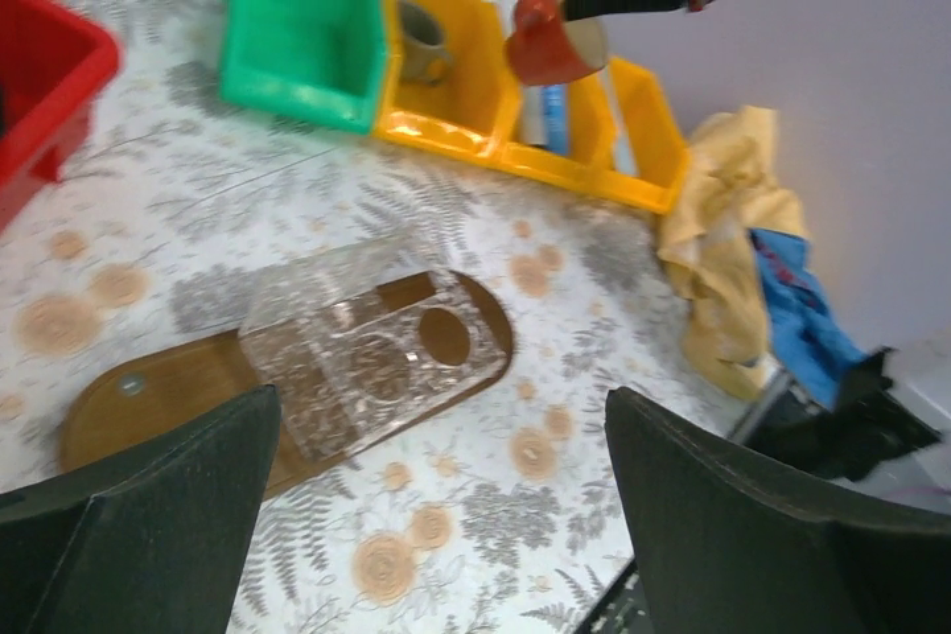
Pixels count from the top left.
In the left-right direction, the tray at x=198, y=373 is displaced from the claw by 5.6 in left.
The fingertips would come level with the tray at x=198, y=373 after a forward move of 4.0 in.
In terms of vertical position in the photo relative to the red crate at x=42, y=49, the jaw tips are further down.
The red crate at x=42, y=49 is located 14.1 in from the end effector's fingertips.
